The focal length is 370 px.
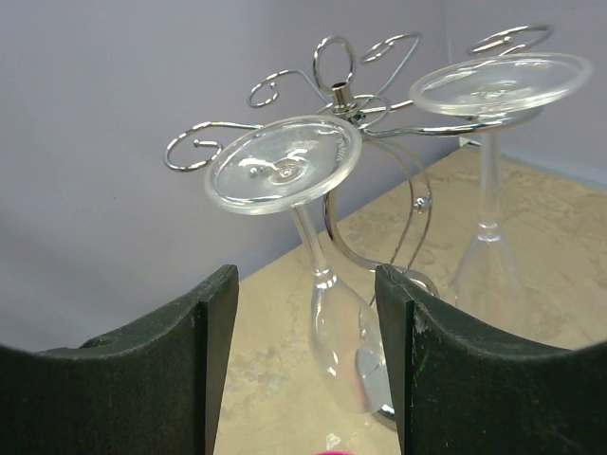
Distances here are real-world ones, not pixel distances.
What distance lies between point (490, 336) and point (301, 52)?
61.3 cm

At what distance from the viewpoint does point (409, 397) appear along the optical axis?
0.327 feet

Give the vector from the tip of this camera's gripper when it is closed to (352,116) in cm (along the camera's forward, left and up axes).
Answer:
(9.0, -2.8, 9.1)

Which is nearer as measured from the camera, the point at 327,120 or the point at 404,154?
the point at 327,120

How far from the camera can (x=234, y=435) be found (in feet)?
1.47

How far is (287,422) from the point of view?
437 millimetres

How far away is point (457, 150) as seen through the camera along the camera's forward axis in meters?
0.77

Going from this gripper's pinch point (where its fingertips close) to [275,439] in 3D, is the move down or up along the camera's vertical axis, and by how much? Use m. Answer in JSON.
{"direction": "down", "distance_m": 0.222}

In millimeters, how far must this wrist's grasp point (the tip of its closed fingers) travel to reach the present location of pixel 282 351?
401

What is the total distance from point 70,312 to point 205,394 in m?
0.65

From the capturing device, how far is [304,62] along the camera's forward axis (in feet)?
2.00

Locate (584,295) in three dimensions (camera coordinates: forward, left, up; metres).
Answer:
(0.435, -0.325, -0.074)

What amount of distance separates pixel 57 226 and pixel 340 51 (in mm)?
531

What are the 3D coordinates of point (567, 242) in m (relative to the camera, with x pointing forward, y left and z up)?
(0.501, -0.351, -0.013)

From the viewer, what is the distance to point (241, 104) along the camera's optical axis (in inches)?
23.42

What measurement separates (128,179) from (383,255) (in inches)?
16.45

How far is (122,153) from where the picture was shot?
21.83 inches

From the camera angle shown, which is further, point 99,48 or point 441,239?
point 441,239

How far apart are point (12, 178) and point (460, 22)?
767mm

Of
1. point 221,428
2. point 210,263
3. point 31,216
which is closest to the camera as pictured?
point 221,428

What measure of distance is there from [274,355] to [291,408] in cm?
8.5

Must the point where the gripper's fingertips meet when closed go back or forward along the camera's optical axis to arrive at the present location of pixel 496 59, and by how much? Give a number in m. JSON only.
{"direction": "forward", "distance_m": 0.028}

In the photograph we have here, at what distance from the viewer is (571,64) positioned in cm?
14.9

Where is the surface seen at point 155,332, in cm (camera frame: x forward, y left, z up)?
(8.2, 3.4, -2.2)

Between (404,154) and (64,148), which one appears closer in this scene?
(64,148)

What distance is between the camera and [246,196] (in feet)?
0.48

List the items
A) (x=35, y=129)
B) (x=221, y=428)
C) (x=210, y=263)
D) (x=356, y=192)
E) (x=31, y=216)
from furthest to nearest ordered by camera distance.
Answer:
1. (x=356, y=192)
2. (x=210, y=263)
3. (x=31, y=216)
4. (x=35, y=129)
5. (x=221, y=428)
